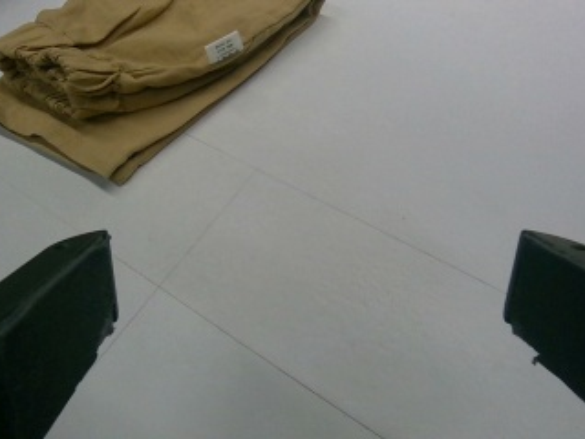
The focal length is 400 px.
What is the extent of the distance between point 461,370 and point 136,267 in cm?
17.3

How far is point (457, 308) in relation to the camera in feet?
0.670

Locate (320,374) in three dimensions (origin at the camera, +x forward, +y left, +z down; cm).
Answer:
(18.8, -1.3, 7.3)

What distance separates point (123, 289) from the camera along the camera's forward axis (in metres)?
0.208

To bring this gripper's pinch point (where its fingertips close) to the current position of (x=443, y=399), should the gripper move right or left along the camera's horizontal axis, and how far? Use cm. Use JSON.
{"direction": "right", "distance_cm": 6.5}

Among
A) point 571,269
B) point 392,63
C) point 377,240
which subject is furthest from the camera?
point 392,63

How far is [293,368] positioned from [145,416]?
7.1cm

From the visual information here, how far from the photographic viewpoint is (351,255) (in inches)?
8.63

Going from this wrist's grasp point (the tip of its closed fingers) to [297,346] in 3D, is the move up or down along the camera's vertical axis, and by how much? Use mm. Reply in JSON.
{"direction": "down", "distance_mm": 56}

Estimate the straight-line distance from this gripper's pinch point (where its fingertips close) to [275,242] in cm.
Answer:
11.2

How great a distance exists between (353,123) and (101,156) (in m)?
0.165

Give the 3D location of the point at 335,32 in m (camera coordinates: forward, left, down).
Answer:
(0.320, -0.034, -0.150)

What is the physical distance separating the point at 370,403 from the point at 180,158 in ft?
0.587

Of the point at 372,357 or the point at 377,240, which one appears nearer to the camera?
the point at 372,357

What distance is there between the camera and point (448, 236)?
0.739 feet

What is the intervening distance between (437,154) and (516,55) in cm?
12.1

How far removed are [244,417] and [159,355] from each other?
51 mm

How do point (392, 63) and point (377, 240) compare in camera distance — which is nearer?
point (377, 240)

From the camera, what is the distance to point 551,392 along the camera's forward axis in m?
0.184

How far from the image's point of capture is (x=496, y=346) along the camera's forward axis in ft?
0.638

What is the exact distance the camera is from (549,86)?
28.6cm

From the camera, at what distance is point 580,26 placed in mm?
320

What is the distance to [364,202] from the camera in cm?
23.7

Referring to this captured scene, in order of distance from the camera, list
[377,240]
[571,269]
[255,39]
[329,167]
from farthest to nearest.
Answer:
[255,39]
[329,167]
[377,240]
[571,269]

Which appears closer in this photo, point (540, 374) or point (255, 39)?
point (540, 374)

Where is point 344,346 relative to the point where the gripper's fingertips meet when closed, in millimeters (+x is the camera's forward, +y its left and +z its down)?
(82, -22, 55)

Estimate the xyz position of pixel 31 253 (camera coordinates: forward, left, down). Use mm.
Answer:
(218, 149, 19)
